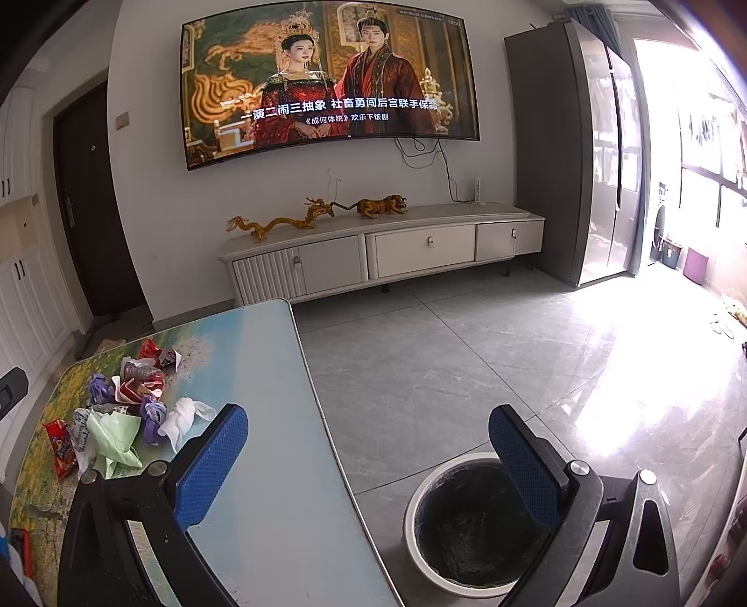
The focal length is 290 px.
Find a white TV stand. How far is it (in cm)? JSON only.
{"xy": [351, 251], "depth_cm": 124.3}
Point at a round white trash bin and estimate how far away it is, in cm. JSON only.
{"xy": [470, 534], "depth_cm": 45.0}
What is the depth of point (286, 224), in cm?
132.0
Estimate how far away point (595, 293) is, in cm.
139.8
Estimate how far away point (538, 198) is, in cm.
150.6
